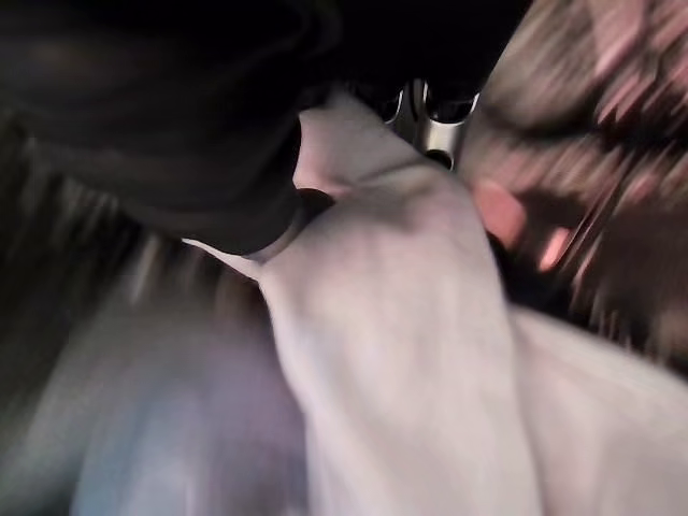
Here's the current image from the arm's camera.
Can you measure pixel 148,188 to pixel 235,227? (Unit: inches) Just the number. 0.8
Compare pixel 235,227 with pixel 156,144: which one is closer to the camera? pixel 156,144
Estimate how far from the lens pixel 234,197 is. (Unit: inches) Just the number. 2.7
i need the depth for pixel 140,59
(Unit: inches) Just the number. 1.6
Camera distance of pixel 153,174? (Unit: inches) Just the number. 2.3
